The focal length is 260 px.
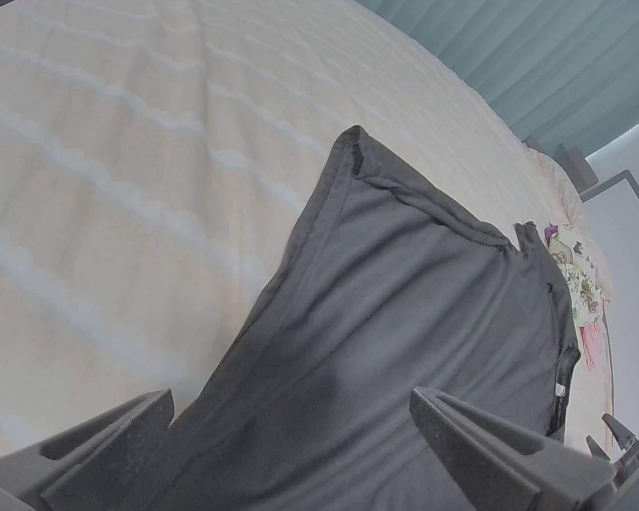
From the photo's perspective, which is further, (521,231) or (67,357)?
(521,231)

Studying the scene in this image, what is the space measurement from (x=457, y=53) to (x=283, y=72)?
1436mm

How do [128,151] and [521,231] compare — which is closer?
[128,151]

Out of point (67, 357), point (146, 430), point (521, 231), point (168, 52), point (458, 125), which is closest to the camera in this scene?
point (146, 430)

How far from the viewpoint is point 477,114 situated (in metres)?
0.73

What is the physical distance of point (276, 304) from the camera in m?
0.15

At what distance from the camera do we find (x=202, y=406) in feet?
0.37

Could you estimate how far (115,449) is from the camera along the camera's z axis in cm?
4.6

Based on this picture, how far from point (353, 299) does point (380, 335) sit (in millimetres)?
35

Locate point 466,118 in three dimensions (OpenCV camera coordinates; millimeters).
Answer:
(402, -370, 613)

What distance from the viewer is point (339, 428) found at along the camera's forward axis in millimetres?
142

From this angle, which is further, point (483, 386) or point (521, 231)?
point (521, 231)

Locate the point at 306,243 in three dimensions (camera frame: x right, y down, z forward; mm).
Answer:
(-10, -9, 189)

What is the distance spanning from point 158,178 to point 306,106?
0.622ft

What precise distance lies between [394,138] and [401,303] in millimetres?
235

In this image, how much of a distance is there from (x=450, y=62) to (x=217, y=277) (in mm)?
1679

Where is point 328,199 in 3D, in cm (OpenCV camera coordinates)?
(0.8, -4.8, 22.0)

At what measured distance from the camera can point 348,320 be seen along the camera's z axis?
0.591ft

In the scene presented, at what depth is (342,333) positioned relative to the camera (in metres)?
0.17

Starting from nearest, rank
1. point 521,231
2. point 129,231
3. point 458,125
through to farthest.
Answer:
1. point 129,231
2. point 521,231
3. point 458,125

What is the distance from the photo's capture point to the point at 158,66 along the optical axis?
0.19 m

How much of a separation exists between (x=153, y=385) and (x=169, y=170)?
141mm

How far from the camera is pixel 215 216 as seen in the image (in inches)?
6.47
